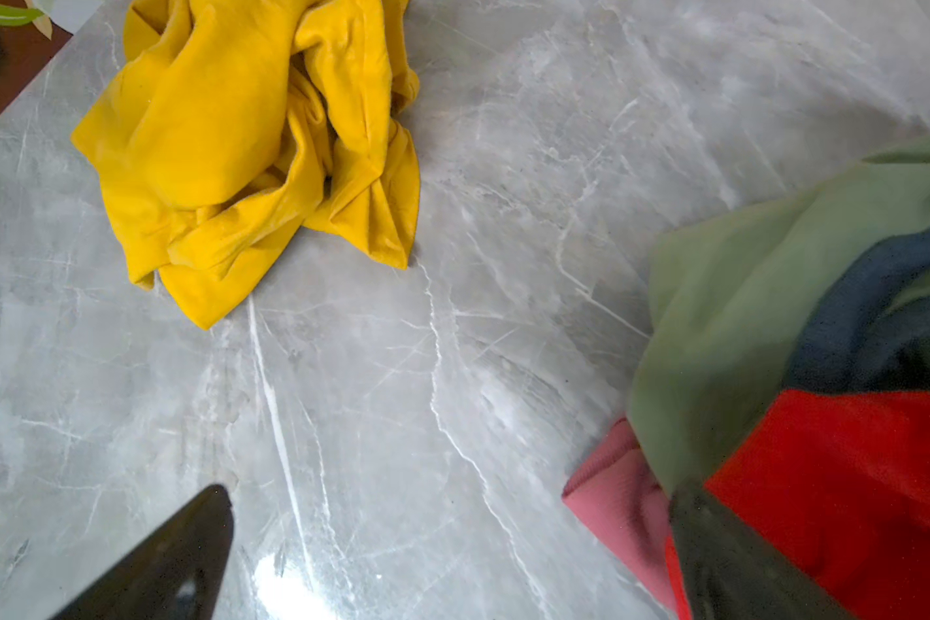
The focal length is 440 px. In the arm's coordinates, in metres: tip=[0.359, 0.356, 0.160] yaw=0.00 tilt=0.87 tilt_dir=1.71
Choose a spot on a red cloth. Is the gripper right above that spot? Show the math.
Red cloth: pixel (913, 494)
Going straight down, the gripper lands at: (491, 474)
Offset right in the image ≈ 0.122 m
Offset up in the image ≈ -0.001 m
Image right, in the arm's axes = (cos(yaw), sin(yaw)) = (cos(0.00), sin(0.00)) = (1.000, 0.000)
Image up, in the arm's axes = (-sin(yaw), cos(yaw)) = (0.000, 1.000)
Move = offset right × image right + offset up × image up = 0.122 × (1.000, 0.000) + (-0.001) × (0.000, 1.000) = (0.122, -0.001) m
Goal = tip + move = (0.359, 0.356) + (0.122, -0.001) = (0.481, 0.355) m
Length of the move = √(0.122² + (-0.001)²) = 0.122 m
Lined up (within 0.02 m)? 0.122 ≥ 0.02, so no
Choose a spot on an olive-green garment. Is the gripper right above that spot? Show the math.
Olive-green garment: pixel (743, 273)
Going straight down, the gripper lands at: (491, 474)
Offset right in the image ≈ 0.104 m
Offset up in the image ≈ 0.068 m
Image right, in the arm's axes = (cos(yaw), sin(yaw)) = (cos(0.00), sin(0.00)) = (1.000, 0.000)
Image up, in the arm's axes = (-sin(yaw), cos(yaw)) = (0.000, 1.000)
Move = offset right × image right + offset up × image up = 0.104 × (1.000, 0.000) + 0.068 × (0.000, 1.000) = (0.104, 0.068) m
Goal = tip + move = (0.359, 0.356) + (0.104, 0.068) = (0.463, 0.424) m
Length of the move = √(0.104² + 0.068²) = 0.124 m
Lined up (within 0.02 m)? 0.124 ≥ 0.02, so no
